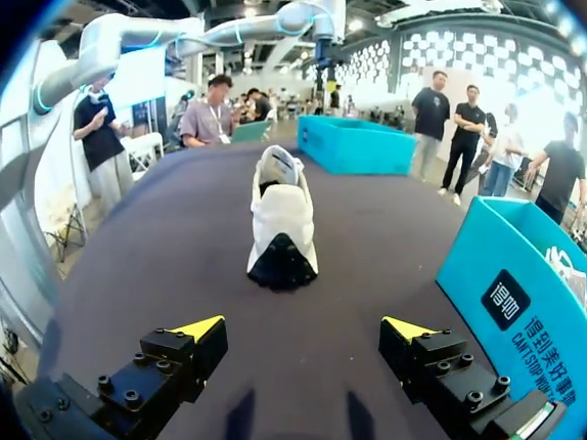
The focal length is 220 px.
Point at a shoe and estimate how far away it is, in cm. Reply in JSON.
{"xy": [281, 224], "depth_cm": 21.9}
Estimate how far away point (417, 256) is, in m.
0.323
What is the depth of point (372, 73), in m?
4.372
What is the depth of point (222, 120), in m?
1.578
